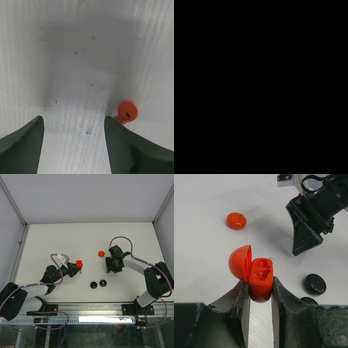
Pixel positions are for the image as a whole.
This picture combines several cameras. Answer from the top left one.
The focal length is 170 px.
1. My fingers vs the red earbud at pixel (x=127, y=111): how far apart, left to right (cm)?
Right 4.3 cm
